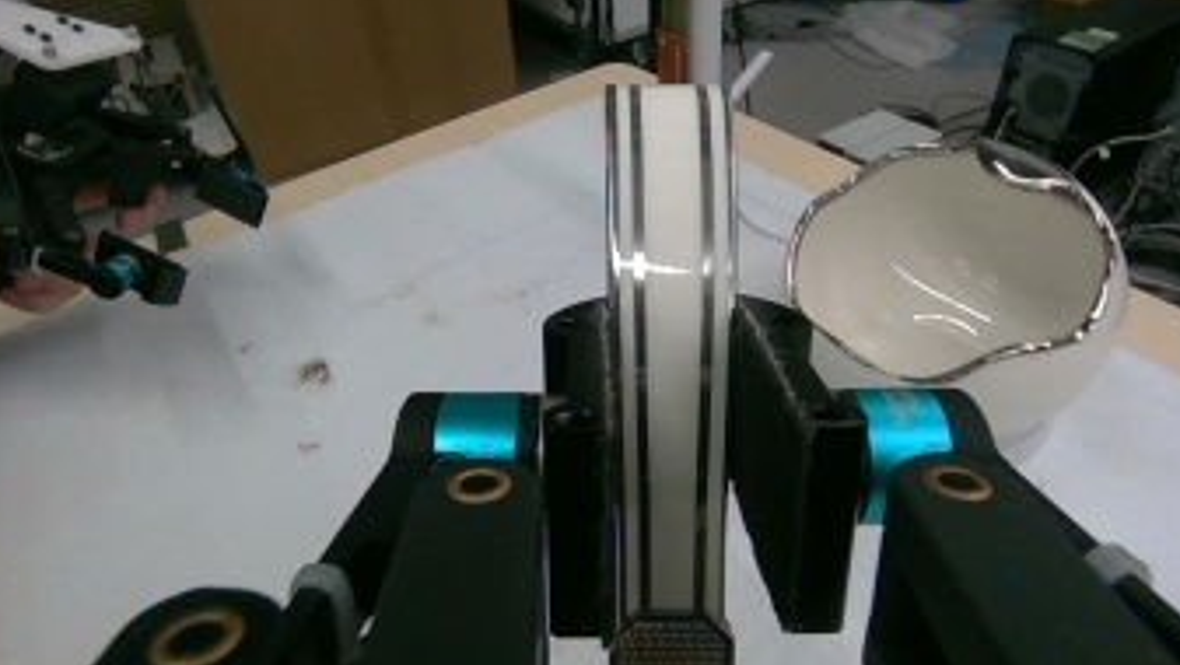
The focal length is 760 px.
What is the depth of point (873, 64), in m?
2.19
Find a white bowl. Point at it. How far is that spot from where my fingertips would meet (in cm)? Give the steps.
Where the fingertips would meet: at (651, 379), depth ≈ 11.2 cm
White bowl: at (954, 257), depth ≈ 36.7 cm
Ahead = object depth - fingertip depth = 36.7 - 11.2 = 25.5 cm
Right of the fingertips ≈ 16.6 cm
Down from the fingertips ≈ -4.4 cm
Total distance = √(ahead² + right² + down²) = √(25.5² + 16.6² + (-4.4)²) = 30.7 cm
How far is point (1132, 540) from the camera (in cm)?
30.9
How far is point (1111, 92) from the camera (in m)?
1.40
